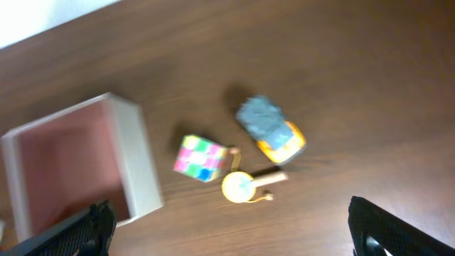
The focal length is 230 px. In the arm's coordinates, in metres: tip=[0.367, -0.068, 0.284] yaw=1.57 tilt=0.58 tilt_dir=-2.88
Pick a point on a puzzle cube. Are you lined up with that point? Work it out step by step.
Puzzle cube: pixel (201, 157)
Spot straight below the gripper: (255, 171)
Error right in the picture ~ -0.078 m
Error up in the picture ~ 0.023 m
Picture right, in the arm's axes = (cos(yaw), sin(yaw)) = (cos(1.57), sin(1.57)) = (0.001, 1.000)
Picture up, in the arm's axes = (-sin(yaw), cos(yaw)) = (-1.000, 0.001)
Move = error right * picture right + error up * picture up = -0.078 * (0.001, 1.000) + 0.023 * (-1.000, 0.001) = (-0.023, -0.078) m
New position = tip + move = (0.367, -0.068) + (-0.023, -0.078) = (0.344, -0.146) m
Distance to move = sqrt((-0.023)**2 + (-0.078)**2) = 0.081 m
Lined up (within 0.02 m)? 0.081 >= 0.02, so no
